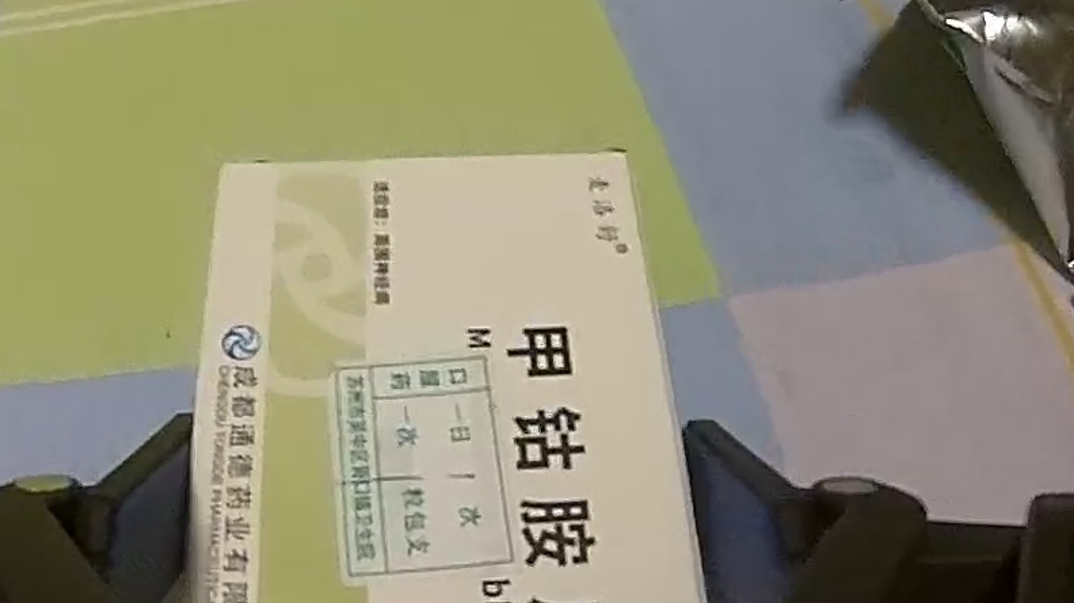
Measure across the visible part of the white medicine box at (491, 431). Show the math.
Physical span ≈ 6.9 cm
Edges: (197, 425), (678, 436)
Apparent span = sqrt((678 - 197)^2 + (436 - 425)^2) = 481 px
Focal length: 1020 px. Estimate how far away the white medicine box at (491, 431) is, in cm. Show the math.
Depth = focal length * physical span / apparent span = 1020 * 6.9 / 481 = 14.6 cm
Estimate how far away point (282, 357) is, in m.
0.15
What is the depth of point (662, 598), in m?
0.12
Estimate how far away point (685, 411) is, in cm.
17.3
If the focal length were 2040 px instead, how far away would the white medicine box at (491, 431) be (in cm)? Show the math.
Depth = focal length * physical span / apparent span = 2040 * 6.9 / 481 = 29.3 cm
